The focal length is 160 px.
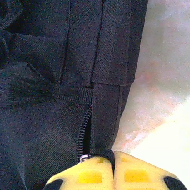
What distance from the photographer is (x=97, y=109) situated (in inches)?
3.94

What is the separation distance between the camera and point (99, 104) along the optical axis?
0.100 metres

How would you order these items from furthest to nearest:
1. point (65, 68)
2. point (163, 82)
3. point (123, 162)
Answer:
point (163, 82)
point (65, 68)
point (123, 162)

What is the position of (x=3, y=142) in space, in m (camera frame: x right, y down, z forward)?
(-0.094, 0.049, 0.174)

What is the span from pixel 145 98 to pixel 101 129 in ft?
0.257

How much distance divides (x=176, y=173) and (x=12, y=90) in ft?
0.557

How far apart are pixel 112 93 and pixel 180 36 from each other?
3.90 inches

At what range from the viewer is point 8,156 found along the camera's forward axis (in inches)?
6.82

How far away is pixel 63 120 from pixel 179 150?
0.109m

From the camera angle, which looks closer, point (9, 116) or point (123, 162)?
point (123, 162)

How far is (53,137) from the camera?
129mm

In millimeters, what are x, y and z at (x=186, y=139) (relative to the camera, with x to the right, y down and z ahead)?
(84, 41, 142)

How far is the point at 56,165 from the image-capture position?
0.131 metres

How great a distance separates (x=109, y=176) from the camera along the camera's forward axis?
64 mm

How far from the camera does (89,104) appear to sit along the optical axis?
0.118 m

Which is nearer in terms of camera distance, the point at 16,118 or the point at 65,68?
the point at 65,68

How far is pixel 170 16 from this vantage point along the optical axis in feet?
0.490
